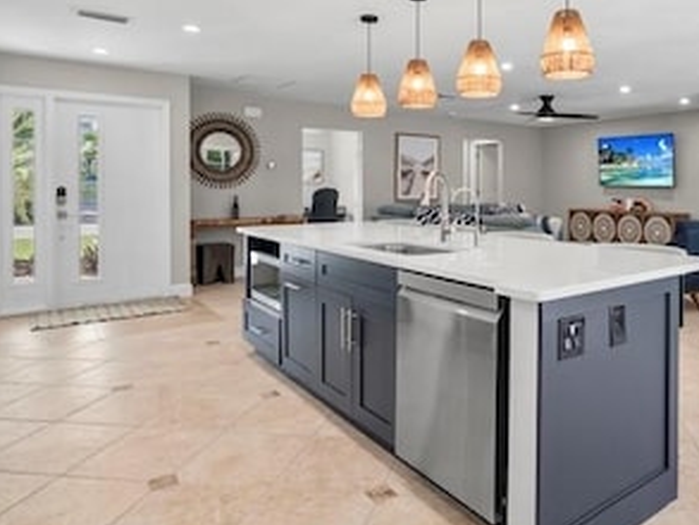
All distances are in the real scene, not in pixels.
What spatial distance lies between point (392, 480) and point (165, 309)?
4182 millimetres

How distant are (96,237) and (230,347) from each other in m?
2.66

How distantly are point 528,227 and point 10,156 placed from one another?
197 inches

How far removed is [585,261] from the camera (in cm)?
222

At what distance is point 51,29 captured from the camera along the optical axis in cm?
490

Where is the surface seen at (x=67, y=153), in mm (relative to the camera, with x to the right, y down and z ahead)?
(-2647, -1155, 6391)

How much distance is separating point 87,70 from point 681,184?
787 cm

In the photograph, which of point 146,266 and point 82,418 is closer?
point 82,418

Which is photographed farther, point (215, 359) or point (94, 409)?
point (215, 359)

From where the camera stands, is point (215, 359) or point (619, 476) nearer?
point (619, 476)

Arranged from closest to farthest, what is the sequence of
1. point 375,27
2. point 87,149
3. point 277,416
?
point 277,416 < point 375,27 < point 87,149

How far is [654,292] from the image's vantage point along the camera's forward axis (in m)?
2.00

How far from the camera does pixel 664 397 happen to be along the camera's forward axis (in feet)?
6.84

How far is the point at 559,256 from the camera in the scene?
7.91 ft

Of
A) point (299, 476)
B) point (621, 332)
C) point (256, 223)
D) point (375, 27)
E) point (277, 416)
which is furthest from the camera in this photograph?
point (256, 223)

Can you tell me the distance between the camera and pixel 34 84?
6084 mm

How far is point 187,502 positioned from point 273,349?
1.41 metres

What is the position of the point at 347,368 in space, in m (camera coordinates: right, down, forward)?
(0.04, 0.50, 2.99)

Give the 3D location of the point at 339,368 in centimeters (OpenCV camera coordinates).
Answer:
(0, 51, 307)

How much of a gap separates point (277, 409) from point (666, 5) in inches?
136

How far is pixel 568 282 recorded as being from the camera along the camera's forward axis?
1760 millimetres

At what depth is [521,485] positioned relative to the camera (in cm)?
183

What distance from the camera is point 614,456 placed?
1.96 metres
